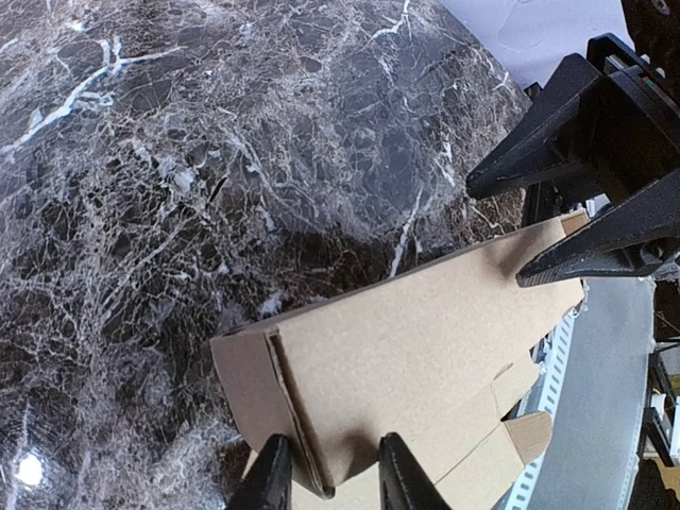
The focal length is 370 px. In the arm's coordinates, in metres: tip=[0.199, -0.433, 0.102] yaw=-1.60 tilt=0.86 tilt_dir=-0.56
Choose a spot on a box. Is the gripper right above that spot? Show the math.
Box: pixel (393, 356)
Going straight down, the gripper lands at: (339, 450)
Offset right in the image: about 0.014 m
Offset up in the image: about 0.026 m
Image right, in the arm's axes = (cos(yaw), sin(yaw)) = (cos(-1.60), sin(-1.60)) = (-0.029, -1.000)
Image up, in the arm's axes = (-sin(yaw), cos(yaw)) = (1.000, -0.029)
Move = offset right * image right + offset up * image up = 0.014 * (-0.029, -1.000) + 0.026 * (1.000, -0.029) = (0.026, -0.015) m
Goal = tip + move = (0.199, -0.433) + (0.026, -0.015) = (0.225, -0.448) m
Length of the move = sqrt(0.026^2 + (-0.015)^2) = 0.030 m
Lined up (within 0.02 m)? 0.030 >= 0.02, so no
